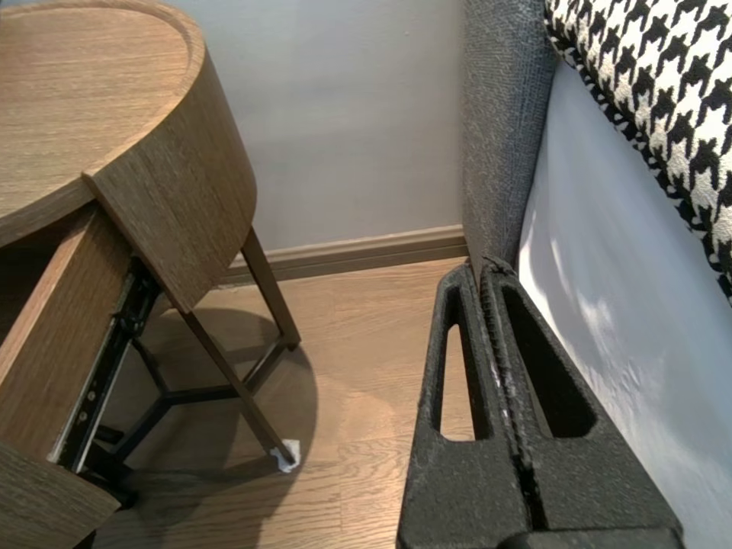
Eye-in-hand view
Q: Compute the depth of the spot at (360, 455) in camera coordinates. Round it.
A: In this image, the depth of the spot at (360, 455) is roughly 0.81 m.
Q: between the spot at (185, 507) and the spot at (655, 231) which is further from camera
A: In this photo, of the spot at (185, 507) and the spot at (655, 231), the more distant one is the spot at (185, 507).
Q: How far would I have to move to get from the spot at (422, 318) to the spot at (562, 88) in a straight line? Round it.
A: distance from the spot at (422, 318) to the spot at (562, 88) is roughly 0.66 m
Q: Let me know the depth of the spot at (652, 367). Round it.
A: The spot at (652, 367) lies at roughly 0.28 m from the camera.
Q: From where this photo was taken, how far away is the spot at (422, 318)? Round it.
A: The z-distance from the camera to the spot at (422, 318) is 0.98 m.
